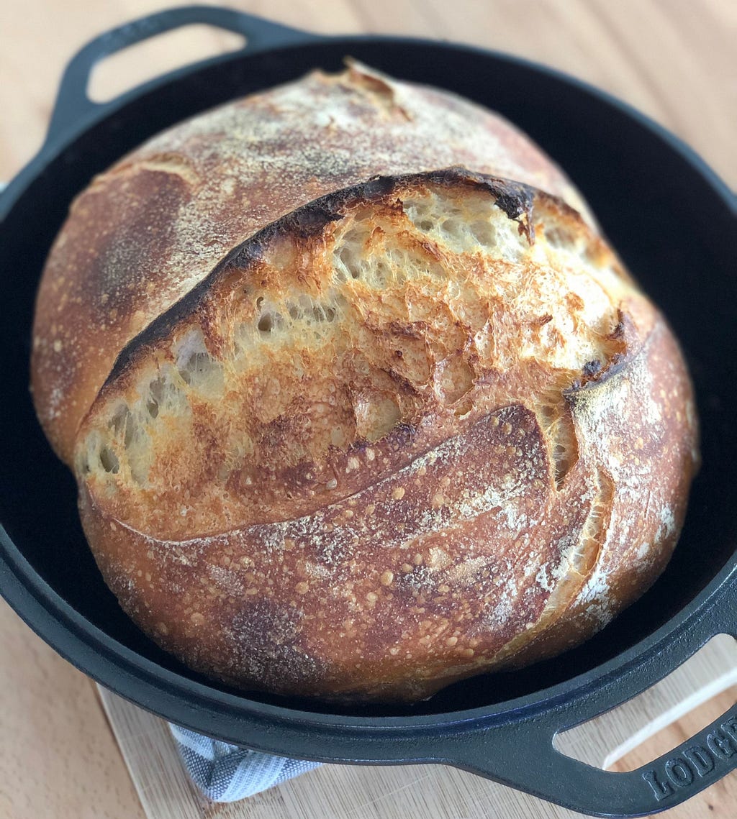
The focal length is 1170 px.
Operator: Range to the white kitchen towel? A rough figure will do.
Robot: 380 mm
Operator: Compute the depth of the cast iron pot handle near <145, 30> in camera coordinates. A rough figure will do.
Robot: 480 mm
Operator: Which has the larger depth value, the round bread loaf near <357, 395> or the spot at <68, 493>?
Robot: The spot at <68, 493>
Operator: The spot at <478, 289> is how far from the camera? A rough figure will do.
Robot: 367 mm
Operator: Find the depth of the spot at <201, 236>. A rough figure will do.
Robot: 384 mm
